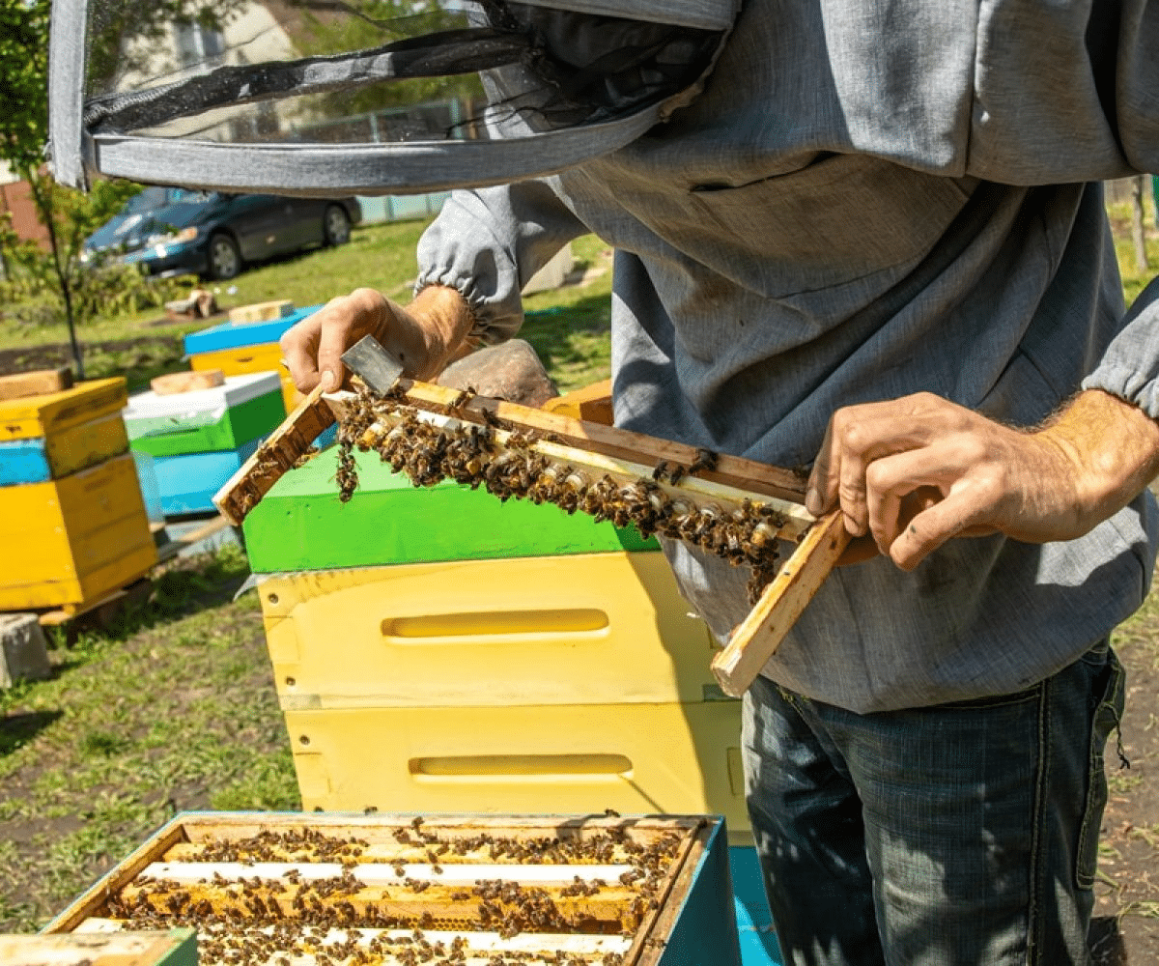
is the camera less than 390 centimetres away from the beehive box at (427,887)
yes

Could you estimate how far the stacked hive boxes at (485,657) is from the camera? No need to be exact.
roughly 205 centimetres

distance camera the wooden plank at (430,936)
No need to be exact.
roughly 170 centimetres

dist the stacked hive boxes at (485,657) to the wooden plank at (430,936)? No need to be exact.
roughly 41 centimetres

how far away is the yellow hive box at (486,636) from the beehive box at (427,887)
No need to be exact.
roughly 37 centimetres

